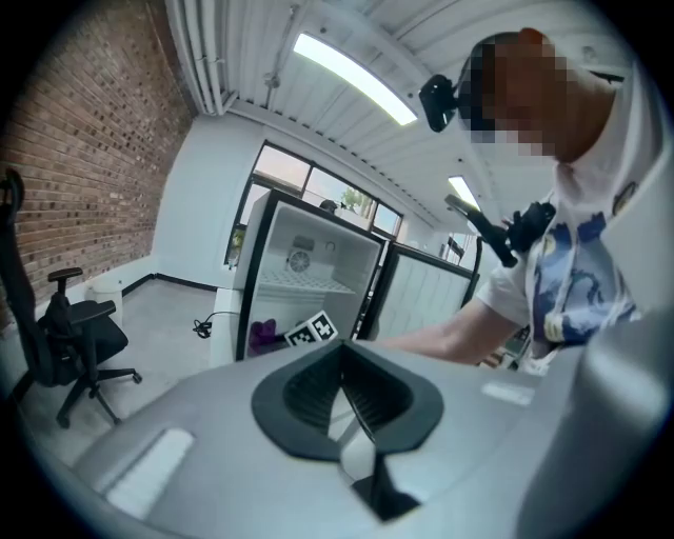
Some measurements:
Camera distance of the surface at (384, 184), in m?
Approx. 2.884m
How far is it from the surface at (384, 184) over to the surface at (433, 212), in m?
Approx. 1.642m
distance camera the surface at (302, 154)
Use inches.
Approx. 90.9in
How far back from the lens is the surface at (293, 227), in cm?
Approx. 53.7cm
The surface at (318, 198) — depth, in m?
Approx. 2.720m
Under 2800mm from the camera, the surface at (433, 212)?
Nope
